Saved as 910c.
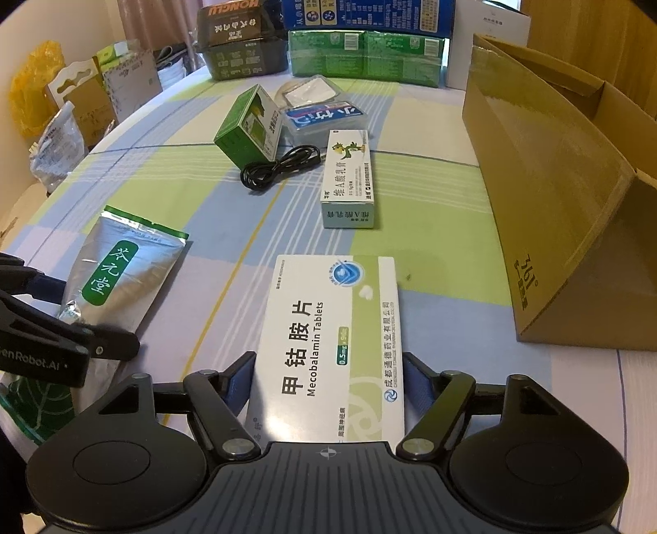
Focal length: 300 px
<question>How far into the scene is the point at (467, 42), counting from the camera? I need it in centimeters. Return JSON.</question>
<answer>{"answer_cm": 34.9}</answer>
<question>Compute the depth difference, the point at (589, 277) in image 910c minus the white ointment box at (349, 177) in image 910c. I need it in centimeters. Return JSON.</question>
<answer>{"answer_cm": -12.2}</answer>
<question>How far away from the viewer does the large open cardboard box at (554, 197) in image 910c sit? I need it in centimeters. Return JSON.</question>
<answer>{"answer_cm": 12.8}</answer>
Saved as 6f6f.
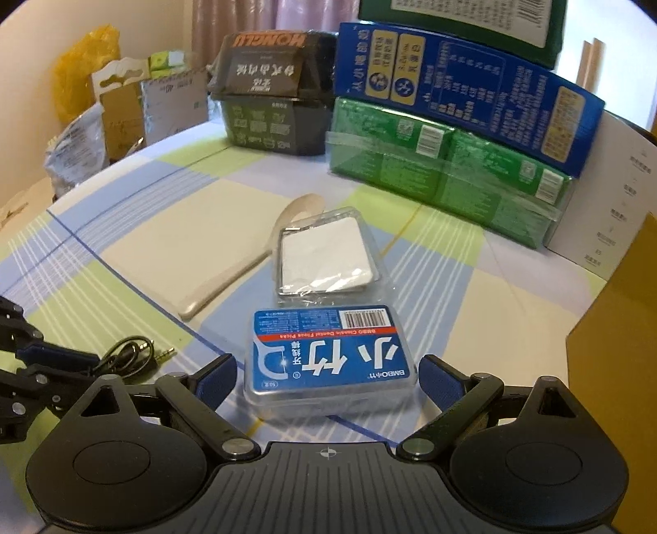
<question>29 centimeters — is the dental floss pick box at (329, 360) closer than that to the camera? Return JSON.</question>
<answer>{"answer": true}</answer>
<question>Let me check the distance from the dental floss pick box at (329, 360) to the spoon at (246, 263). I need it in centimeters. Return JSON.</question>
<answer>{"answer_cm": 11.9}</answer>
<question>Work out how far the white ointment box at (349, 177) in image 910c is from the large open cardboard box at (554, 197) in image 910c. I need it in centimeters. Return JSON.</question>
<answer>{"answer_cm": 15.2}</answer>
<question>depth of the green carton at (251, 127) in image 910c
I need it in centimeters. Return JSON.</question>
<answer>{"answer_cm": 25.3}</answer>
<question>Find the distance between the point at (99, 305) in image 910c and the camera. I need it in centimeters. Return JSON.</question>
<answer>{"answer_cm": 15.4}</answer>
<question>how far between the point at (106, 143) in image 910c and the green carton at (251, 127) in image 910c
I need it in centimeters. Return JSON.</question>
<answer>{"answer_cm": 36.8}</answer>
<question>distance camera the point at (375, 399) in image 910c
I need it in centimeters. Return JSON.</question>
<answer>{"answer_cm": 11.6}</answer>
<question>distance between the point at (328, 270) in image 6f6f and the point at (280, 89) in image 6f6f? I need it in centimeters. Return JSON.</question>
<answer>{"answer_cm": 26.6}</answer>
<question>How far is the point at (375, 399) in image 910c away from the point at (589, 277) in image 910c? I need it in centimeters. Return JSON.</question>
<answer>{"answer_cm": 11.9}</answer>
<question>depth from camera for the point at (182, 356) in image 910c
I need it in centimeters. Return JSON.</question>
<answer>{"answer_cm": 17.4}</answer>
